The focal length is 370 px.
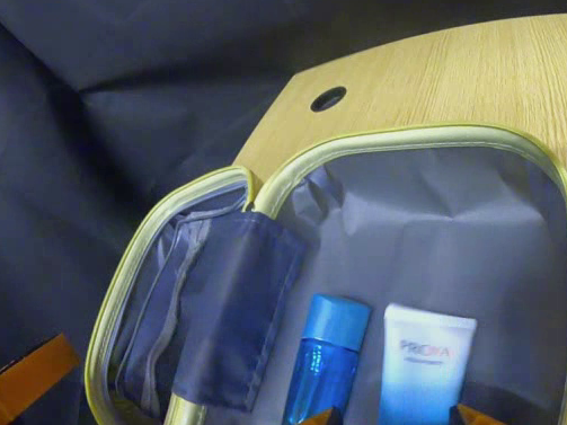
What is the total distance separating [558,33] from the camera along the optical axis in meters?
0.284

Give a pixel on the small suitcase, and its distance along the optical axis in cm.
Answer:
(442, 202), 23.6 cm

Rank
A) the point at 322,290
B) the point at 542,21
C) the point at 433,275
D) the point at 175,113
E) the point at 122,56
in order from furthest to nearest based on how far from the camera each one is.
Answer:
the point at 175,113 > the point at 122,56 > the point at 542,21 > the point at 322,290 > the point at 433,275

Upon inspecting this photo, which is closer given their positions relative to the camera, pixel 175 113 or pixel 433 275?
pixel 433 275

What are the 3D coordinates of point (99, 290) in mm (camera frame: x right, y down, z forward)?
(-390, 157, 667)

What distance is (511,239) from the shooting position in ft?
0.636

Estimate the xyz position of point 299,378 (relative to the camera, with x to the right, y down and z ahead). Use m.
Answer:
(0.005, 0.117, 0.209)

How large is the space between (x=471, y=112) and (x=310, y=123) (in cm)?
21.9

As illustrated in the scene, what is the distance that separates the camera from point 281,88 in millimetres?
633

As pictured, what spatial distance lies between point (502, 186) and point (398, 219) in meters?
0.092

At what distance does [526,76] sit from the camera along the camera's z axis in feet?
0.920

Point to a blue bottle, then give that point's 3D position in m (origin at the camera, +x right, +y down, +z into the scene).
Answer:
[324,365], at (0.021, 0.107, 0.206)

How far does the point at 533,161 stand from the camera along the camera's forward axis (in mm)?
159

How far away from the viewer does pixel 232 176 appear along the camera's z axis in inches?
14.28

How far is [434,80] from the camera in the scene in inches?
14.29

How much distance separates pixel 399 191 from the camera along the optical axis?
10.02 inches

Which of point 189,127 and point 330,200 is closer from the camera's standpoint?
point 330,200

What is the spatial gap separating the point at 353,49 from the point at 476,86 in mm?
245

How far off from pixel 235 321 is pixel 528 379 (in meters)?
0.185

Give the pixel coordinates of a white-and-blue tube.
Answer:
[419, 405]
